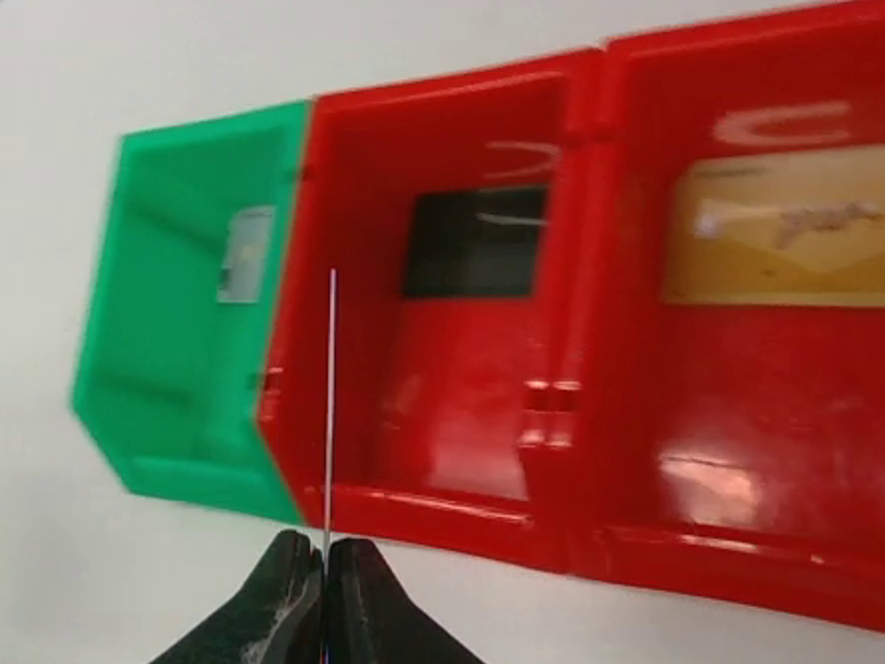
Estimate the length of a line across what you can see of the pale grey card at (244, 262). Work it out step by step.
Real size ≈ 5.5 cm
Edge pixels: (237, 304), (255, 208)
Size in pixels = sqrt((255 - 237)^2 + (304 - 208)^2) = 98 px
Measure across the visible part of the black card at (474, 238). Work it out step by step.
Real size ≈ 5.1 cm
Edge pixels: (474, 189), (474, 297)
Size in pixels = 297 - 189 = 108 px
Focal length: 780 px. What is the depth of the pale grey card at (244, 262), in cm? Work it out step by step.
Depth = focal length * real size / size in pixels = 780 * 5.5 / 98 = 43.8 cm
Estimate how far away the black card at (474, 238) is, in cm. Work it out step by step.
Depth = focal length * real size / size in pixels = 780 * 5.1 / 108 = 36.8 cm
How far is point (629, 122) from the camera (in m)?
0.264
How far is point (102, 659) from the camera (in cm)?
45.3
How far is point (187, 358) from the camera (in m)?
0.435
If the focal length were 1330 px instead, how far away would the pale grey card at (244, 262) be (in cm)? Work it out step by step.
Depth = focal length * real size / size in pixels = 1330 * 5.5 / 98 = 74.6 cm
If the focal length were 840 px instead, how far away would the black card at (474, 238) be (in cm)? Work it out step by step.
Depth = focal length * real size / size in pixels = 840 * 5.1 / 108 = 39.7 cm
